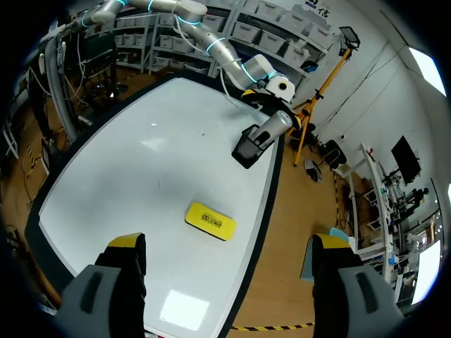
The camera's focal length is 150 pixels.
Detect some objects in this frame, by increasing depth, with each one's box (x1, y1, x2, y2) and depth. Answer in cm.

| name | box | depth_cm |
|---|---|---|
| yellow whiteboard eraser | [185, 202, 236, 241] | 30.6 |
| white workbench | [39, 78, 277, 338] | 40.1 |
| gray storage bin | [284, 44, 309, 67] | 116.7 |
| black office chair | [304, 140, 347, 182] | 137.8 |
| gray storage bin | [185, 63, 209, 75] | 165.4 |
| gray storage bin | [170, 59, 187, 69] | 170.1 |
| gray storage bin | [155, 56, 171, 68] | 173.9 |

